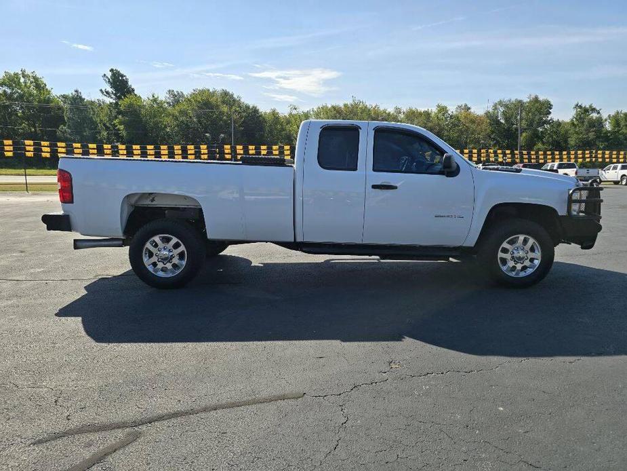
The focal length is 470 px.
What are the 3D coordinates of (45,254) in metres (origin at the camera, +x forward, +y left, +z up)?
(8.31, 4.79, -0.33)

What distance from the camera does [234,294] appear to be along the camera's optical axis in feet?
19.5

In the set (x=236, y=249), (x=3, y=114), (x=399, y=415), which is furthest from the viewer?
(x=3, y=114)

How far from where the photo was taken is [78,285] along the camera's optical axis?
6.36m

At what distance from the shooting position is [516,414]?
317 cm

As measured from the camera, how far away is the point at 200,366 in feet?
12.7

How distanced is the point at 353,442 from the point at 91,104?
83765mm

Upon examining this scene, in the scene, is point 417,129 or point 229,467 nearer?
point 229,467

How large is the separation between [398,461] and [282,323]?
2389mm

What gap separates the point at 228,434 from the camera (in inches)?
114

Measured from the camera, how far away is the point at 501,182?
5941 mm

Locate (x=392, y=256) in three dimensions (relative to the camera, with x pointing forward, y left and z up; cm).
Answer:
(599, -102, -27)

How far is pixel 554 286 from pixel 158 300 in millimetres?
5200

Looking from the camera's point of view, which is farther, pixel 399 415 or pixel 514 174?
pixel 514 174

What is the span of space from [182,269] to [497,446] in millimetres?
4354

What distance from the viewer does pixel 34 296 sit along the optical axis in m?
5.81

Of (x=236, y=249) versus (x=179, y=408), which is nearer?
(x=179, y=408)

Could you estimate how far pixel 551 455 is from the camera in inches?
107

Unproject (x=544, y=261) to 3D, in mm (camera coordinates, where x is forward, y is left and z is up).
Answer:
(5992, -2972, -336)

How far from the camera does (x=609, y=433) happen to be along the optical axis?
2941mm

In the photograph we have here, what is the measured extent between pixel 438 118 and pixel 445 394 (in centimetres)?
7813

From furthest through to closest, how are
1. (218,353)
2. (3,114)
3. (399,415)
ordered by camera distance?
(3,114), (218,353), (399,415)

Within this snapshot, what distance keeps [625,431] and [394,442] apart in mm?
1494
